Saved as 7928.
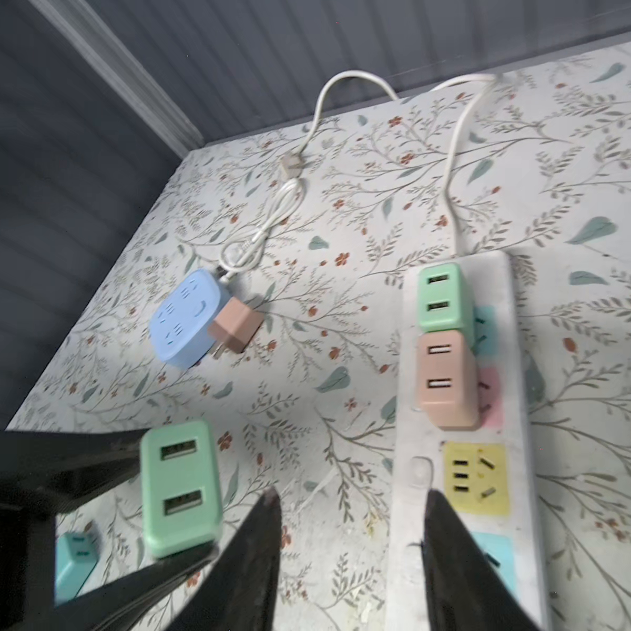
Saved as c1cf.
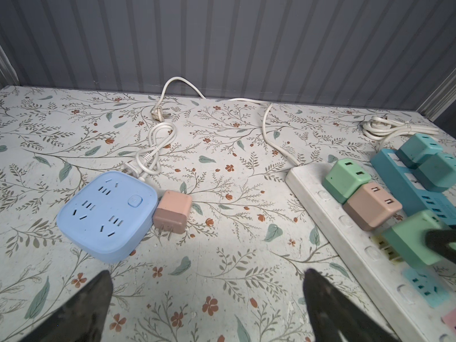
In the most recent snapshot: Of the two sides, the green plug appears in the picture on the right.
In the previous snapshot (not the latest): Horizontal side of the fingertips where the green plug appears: right
